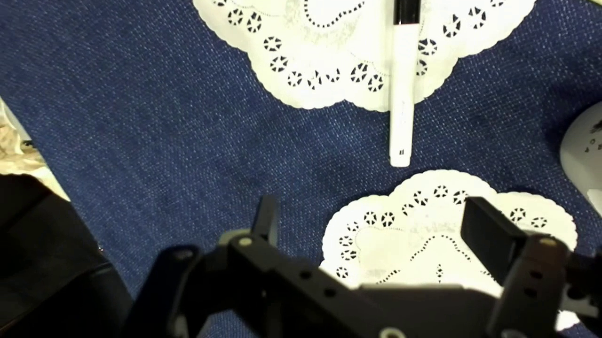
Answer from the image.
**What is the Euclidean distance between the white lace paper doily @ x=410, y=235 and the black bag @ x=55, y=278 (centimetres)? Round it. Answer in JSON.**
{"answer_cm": 164}

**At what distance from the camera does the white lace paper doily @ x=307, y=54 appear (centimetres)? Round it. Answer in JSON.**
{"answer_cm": 26}

